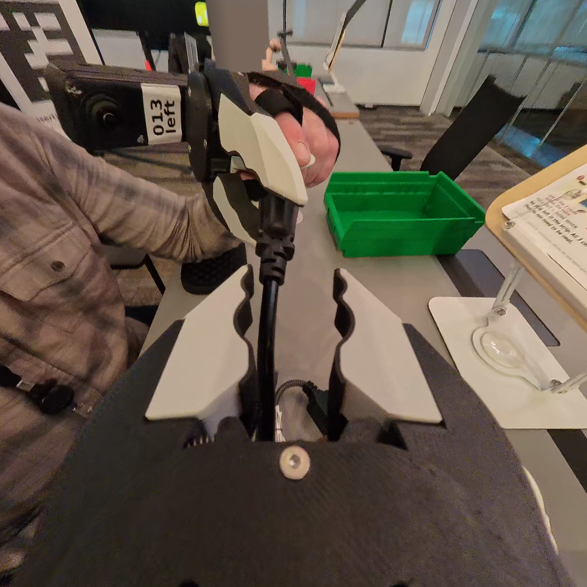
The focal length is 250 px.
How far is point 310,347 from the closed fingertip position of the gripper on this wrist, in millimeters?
268

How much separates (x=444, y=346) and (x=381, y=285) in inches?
6.06

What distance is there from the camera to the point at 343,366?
0.247 feet

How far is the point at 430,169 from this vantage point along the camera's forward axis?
1251 mm

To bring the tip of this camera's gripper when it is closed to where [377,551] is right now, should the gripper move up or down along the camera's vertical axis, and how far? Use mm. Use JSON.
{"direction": "down", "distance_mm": 56}

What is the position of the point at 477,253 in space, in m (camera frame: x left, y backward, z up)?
(-0.429, -0.576, 0.093)

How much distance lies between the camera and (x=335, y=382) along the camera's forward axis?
7.5cm

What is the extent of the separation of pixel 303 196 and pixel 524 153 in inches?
177.45

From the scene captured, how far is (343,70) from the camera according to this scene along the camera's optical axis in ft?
13.289

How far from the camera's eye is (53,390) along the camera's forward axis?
0.301 m

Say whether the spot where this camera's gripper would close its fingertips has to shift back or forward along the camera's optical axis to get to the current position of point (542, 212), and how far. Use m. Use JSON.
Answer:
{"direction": "forward", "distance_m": 0.169}

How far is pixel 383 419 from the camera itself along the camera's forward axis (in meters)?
0.063

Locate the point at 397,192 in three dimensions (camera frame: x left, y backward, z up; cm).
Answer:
(-27.2, -64.3, 26.4)

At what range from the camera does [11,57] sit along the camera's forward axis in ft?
1.649

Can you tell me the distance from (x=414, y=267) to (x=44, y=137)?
626 mm

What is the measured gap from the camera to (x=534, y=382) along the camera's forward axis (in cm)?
36.4

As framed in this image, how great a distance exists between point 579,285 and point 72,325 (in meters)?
0.599

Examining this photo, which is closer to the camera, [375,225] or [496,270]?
[375,225]

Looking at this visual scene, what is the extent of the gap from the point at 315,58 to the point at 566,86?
3832 millimetres

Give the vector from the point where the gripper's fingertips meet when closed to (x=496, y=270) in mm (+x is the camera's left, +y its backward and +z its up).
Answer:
(-446, -388, 36)

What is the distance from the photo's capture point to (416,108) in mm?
4534

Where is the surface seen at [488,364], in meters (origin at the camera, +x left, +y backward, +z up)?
(-0.305, -0.384, -0.111)

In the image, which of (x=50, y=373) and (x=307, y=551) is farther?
(x=50, y=373)

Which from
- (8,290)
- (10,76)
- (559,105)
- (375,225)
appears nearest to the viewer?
(8,290)

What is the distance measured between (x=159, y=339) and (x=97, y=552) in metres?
0.054

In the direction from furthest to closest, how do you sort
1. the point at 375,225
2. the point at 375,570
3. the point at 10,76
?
the point at 10,76, the point at 375,225, the point at 375,570

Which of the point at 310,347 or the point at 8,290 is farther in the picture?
the point at 310,347
